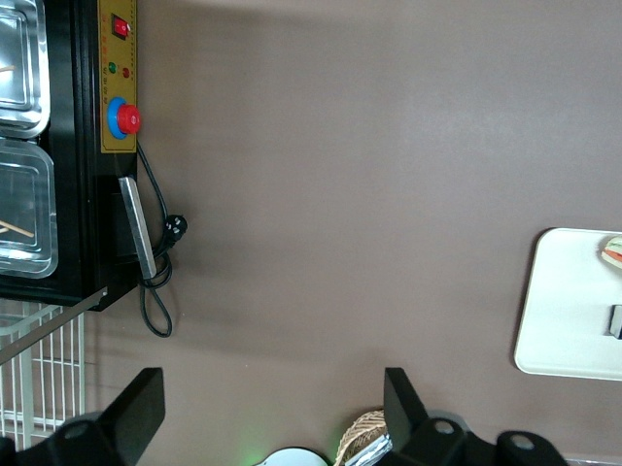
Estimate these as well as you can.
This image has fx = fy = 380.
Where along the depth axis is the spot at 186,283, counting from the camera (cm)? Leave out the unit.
64.7
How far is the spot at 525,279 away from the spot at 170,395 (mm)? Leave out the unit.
652
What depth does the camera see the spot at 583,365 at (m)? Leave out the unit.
0.626
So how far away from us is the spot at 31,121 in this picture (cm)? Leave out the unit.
45.6
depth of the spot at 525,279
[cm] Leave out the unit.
60.5
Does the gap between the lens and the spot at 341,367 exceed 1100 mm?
no
